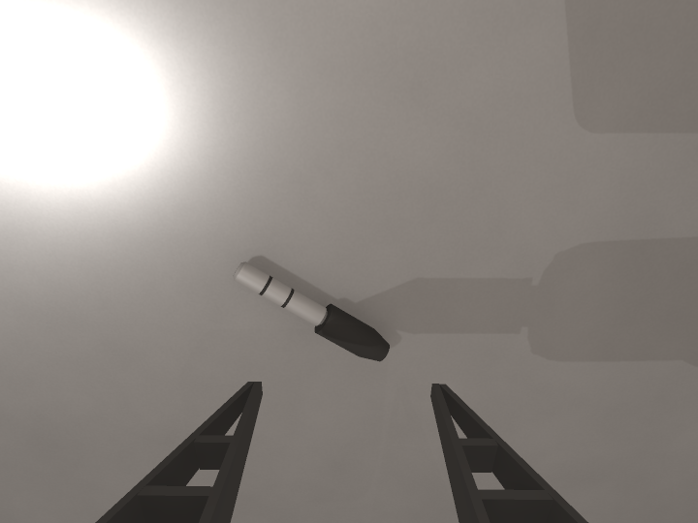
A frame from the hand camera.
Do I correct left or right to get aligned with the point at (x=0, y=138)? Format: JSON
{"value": "left"}

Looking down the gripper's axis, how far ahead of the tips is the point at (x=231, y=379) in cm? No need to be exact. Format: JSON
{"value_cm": 3}

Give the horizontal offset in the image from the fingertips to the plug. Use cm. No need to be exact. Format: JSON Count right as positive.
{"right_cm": -1}

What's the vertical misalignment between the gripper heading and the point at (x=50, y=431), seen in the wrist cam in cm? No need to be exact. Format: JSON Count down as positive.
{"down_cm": 5}

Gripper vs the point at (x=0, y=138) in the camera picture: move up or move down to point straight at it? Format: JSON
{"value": "up"}

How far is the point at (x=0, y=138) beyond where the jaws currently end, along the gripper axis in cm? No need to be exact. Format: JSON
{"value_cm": 3}

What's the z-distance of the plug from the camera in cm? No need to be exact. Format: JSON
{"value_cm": 11}

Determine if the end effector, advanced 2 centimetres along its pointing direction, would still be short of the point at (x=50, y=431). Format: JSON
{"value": true}

